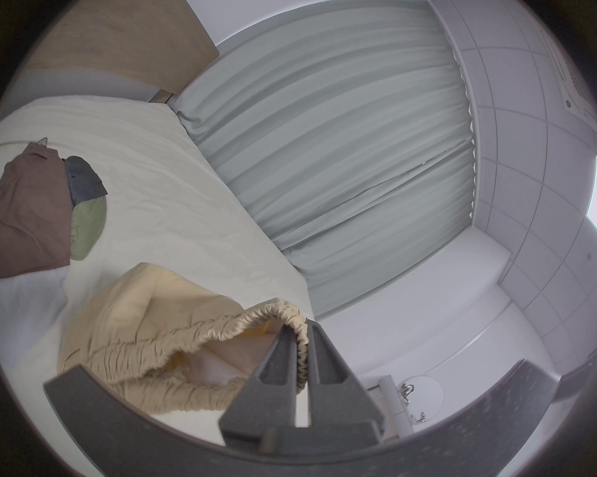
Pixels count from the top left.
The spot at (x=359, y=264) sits 169 centimeters from the camera.
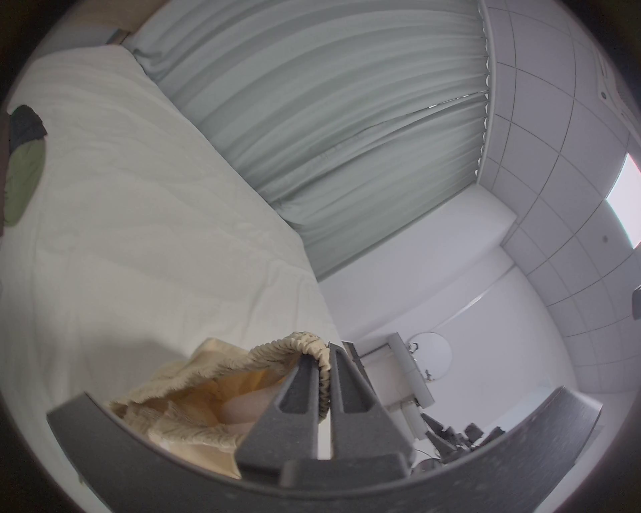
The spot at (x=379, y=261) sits 205 centimeters from the camera.
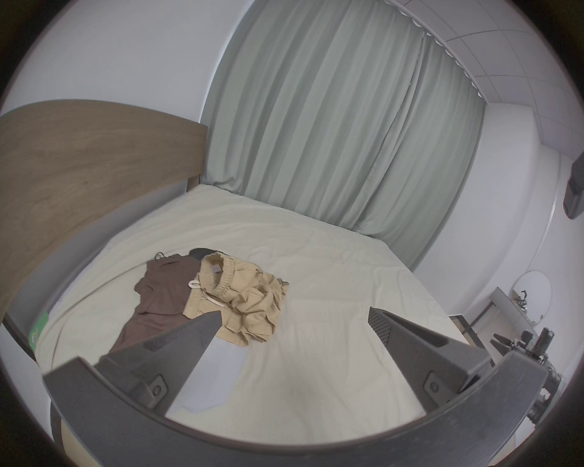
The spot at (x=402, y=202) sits 140 centimeters from the camera.
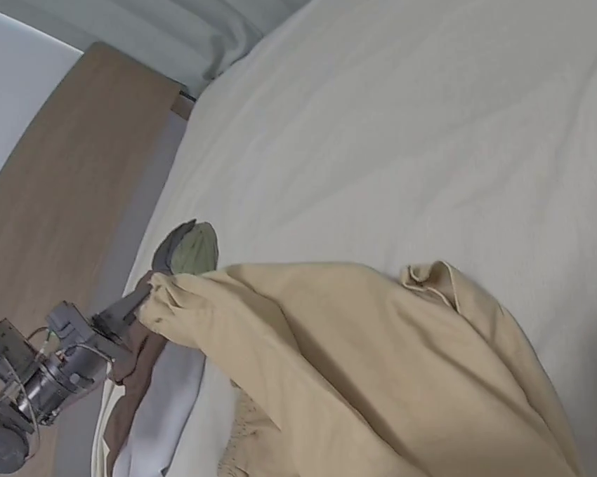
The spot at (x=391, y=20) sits 60 centimeters from the camera.
